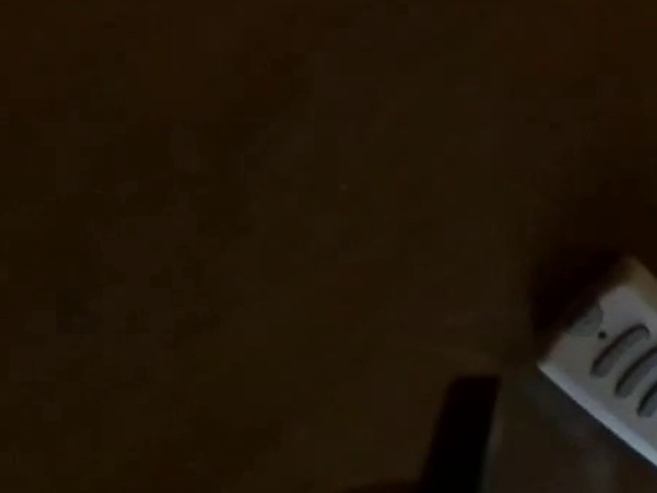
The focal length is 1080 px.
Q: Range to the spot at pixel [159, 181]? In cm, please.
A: 37.5 cm
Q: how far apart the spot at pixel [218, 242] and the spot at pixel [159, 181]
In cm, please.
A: 2.7 cm
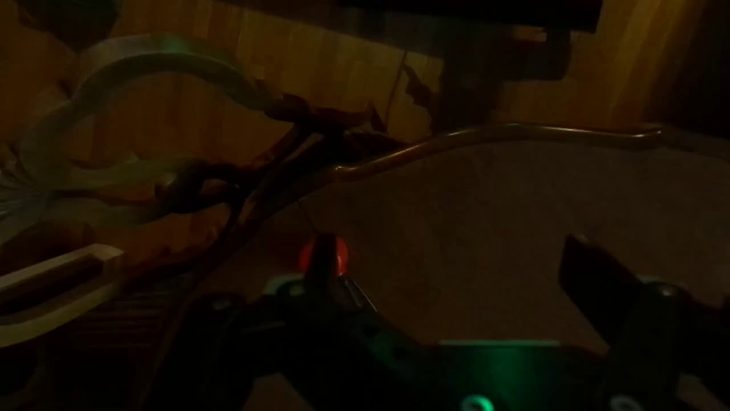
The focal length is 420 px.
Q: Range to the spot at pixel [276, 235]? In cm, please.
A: 52.7 cm
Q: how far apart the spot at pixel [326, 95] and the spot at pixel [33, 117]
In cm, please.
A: 90.8 cm
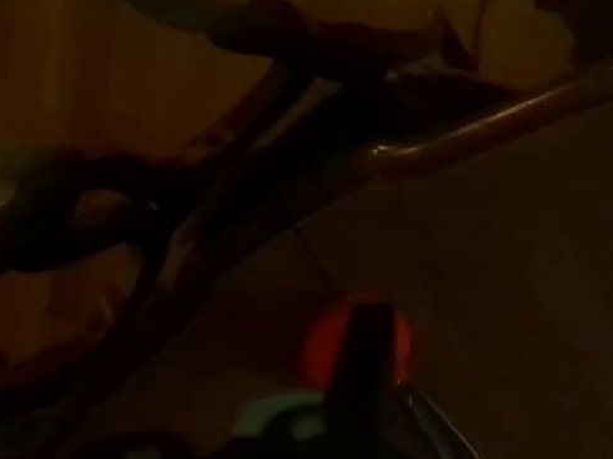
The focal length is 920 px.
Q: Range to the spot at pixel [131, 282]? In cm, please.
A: 84.9 cm
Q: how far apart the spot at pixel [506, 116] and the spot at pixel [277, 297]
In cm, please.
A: 16.5 cm
